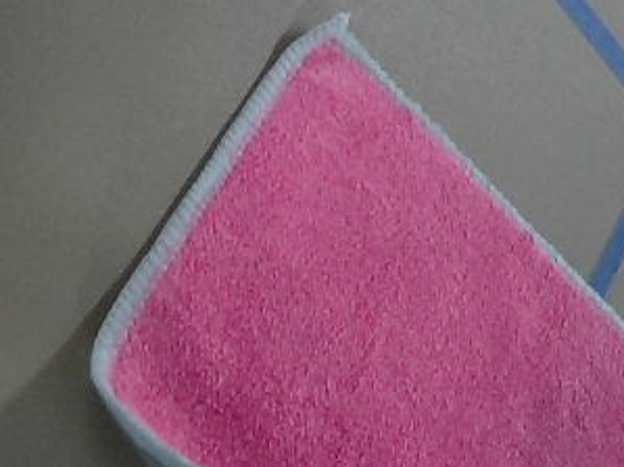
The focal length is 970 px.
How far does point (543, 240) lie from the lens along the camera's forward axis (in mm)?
319

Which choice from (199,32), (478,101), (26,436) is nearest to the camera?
(26,436)

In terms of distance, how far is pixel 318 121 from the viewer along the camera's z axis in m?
0.270

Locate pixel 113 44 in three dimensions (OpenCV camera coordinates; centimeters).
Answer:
(-5.0, -4.8, 24.1)

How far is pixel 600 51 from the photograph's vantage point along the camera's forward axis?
0.338 metres

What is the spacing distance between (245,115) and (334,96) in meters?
0.029

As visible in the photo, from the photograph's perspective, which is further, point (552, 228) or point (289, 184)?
point (552, 228)

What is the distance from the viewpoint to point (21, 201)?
229 mm

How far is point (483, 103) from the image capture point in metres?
0.308

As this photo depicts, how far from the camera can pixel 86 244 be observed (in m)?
0.238

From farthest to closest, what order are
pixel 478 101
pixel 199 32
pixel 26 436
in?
pixel 478 101, pixel 199 32, pixel 26 436

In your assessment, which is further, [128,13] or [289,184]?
[289,184]

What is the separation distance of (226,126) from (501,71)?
0.103 metres

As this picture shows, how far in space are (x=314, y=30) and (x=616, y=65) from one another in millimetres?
130

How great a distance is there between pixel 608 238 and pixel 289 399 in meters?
0.140

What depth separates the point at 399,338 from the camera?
0.284 metres

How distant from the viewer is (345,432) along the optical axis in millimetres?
274

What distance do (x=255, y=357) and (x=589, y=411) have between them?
13.4 centimetres

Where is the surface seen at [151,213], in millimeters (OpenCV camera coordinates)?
(-41, -5, 247)

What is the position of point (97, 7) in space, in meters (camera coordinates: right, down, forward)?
(-0.054, -0.057, 0.239)

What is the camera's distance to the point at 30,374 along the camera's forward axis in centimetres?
23.0

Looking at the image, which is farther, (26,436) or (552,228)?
(552,228)

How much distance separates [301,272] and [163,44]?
7.2 cm
